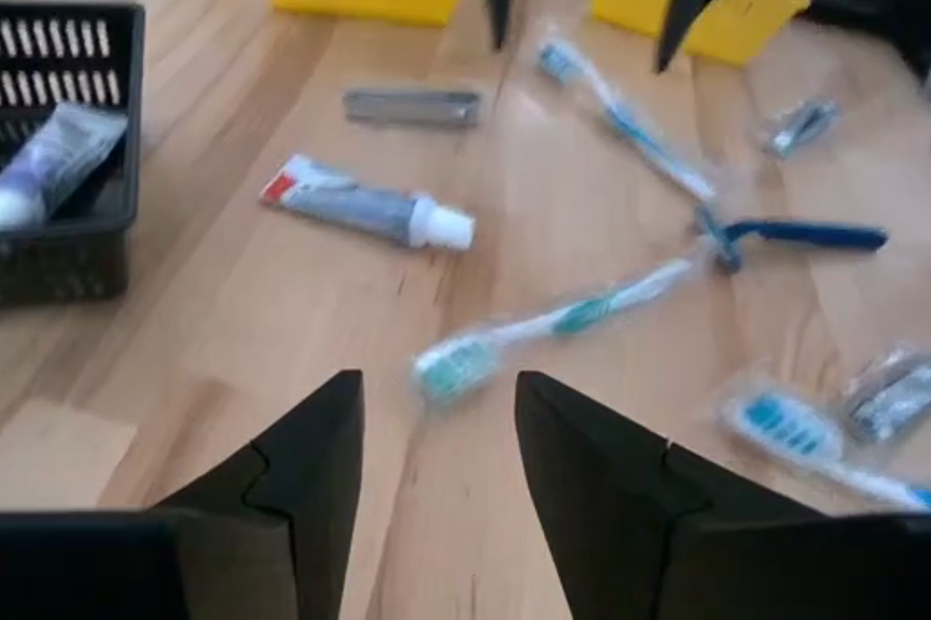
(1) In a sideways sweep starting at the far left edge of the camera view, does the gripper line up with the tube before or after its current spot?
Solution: before
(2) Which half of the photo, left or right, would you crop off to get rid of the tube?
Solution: left
